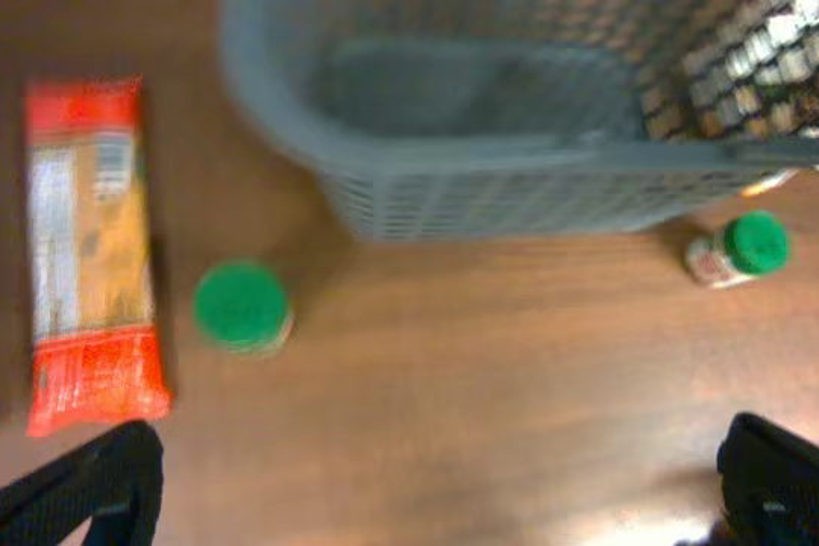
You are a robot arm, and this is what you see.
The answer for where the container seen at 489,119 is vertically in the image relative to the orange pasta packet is up.
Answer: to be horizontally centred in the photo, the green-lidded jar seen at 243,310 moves right.
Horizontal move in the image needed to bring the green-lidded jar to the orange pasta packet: left.
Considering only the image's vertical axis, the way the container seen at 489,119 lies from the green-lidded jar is up.
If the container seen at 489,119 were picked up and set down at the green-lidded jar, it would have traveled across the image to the left.
